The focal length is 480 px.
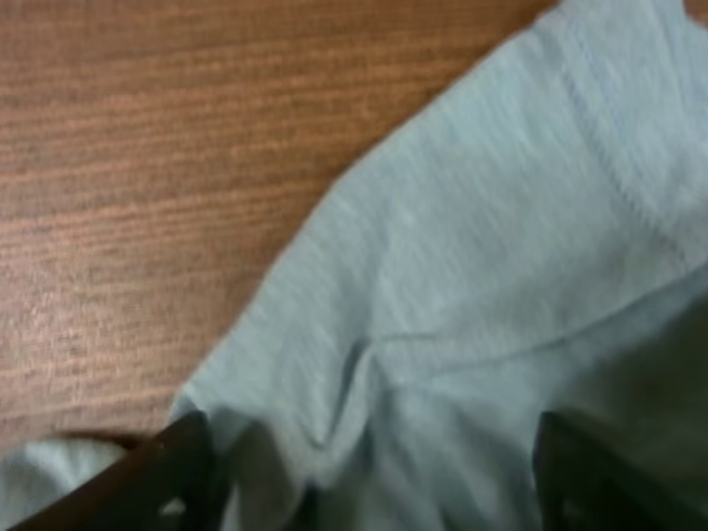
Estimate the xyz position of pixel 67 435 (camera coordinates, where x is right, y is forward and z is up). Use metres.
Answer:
(-0.061, 0.104, -0.036)

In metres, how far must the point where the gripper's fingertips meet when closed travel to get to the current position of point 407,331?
0.023

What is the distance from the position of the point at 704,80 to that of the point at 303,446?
0.125 meters

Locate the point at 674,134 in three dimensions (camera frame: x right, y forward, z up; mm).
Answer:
(76, 109, 31)

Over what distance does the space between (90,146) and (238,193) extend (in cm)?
3.6

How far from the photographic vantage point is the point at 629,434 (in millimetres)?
103

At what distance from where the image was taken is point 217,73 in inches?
4.53

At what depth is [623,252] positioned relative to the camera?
106mm

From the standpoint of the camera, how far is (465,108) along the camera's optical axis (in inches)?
4.33

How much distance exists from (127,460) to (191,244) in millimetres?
50

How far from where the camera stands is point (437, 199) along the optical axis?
10.7cm

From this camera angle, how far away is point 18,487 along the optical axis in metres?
0.103

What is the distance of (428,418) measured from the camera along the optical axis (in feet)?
0.337

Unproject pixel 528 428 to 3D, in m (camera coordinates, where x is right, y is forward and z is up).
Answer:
(0.038, 0.103, -0.036)

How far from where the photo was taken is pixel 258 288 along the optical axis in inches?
4.18

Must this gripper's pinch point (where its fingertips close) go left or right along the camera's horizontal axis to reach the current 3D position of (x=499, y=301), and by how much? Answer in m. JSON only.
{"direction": "right", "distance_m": 0.029}

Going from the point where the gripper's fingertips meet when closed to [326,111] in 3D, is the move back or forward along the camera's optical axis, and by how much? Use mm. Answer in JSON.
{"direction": "forward", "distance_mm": 19}

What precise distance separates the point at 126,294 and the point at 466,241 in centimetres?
7.7

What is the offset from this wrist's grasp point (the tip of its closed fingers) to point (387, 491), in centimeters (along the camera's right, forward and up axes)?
(0.4, 0.6, -1.4)

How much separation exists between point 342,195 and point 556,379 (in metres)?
0.063

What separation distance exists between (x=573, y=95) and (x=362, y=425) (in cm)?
8.9

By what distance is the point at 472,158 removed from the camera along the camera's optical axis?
0.109m
